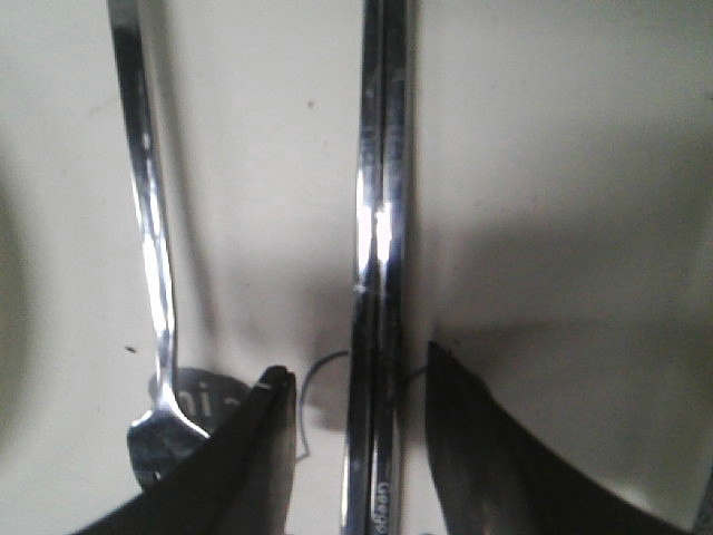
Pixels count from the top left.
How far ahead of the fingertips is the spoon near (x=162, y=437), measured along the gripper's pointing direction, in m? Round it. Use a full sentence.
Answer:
The gripper's remaining advance to be level with the spoon near (x=162, y=437) is 0.01 metres.
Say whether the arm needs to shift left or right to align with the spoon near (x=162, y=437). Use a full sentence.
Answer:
Measured against the claw, the spoon near (x=162, y=437) lies left.
